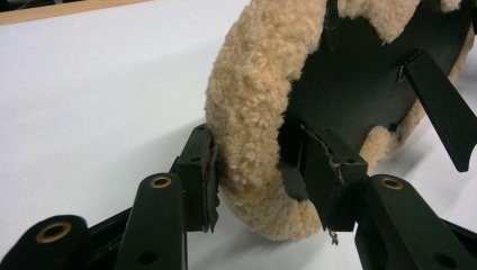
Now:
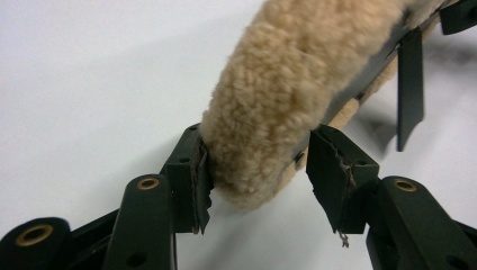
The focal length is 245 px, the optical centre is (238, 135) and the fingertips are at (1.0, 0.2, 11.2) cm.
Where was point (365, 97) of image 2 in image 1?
[403, 131]
